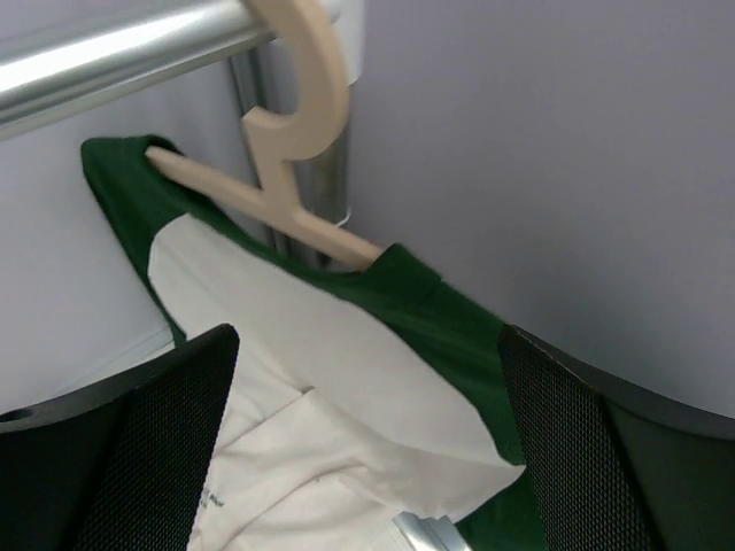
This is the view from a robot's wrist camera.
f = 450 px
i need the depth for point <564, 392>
10.0 centimeters.
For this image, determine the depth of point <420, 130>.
25.6 centimeters.
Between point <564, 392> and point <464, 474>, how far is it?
27.7 centimeters.
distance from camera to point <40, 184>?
35.6 centimeters.
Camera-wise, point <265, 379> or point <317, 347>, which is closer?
Point <317, 347>.
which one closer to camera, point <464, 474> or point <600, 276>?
Point <600, 276>.
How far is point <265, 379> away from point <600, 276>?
37.4 centimeters.
